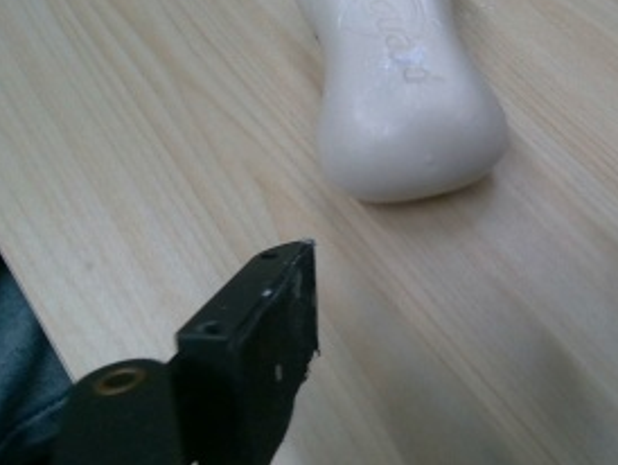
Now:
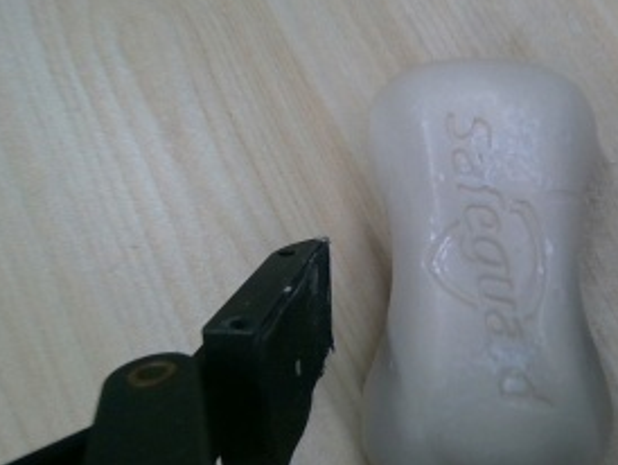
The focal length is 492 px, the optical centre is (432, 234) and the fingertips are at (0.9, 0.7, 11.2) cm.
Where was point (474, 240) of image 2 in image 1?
[371, 2]
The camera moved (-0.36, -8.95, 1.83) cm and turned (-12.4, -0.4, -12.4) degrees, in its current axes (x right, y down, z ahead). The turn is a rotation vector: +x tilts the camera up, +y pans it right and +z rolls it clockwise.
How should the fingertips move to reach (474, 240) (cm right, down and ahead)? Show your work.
Match in image 1: (371, 2)
Lens distortion: small
Corrected for the turn = (371, 2) rotated by (12.4, 0.4, 12.4) degrees = (437, -154)
Disparity in y = -154 − 240 = -394 px
Pixels from centre = -154 − 234 = -388 px
Depth = (focal length × move down − pixels from centre × move ahead) / disparity = (492 × (-8.95) − (-388) × 1.83) / (-394) = (-4403.4 − (-710.04)) / (-394) = -3693.36 / (-394) = 9.4 cm
Right of the camera = (x − centre x) × depth / focal length = (474 − 432) × 9.4 / 492 = 0.8 cm
Down from the camera = (y − centre y) × depth / focal length = (240 − 234) × 9.4 / 492 = 0.1 cm
From the fingertips = (right, down, depth) − fingertips = (0.8, 0.1, 9.4) − (0.9, 0.7, 11.2) = (-0.1, -0.6, -1.8) cm
Between the fingers? maybe
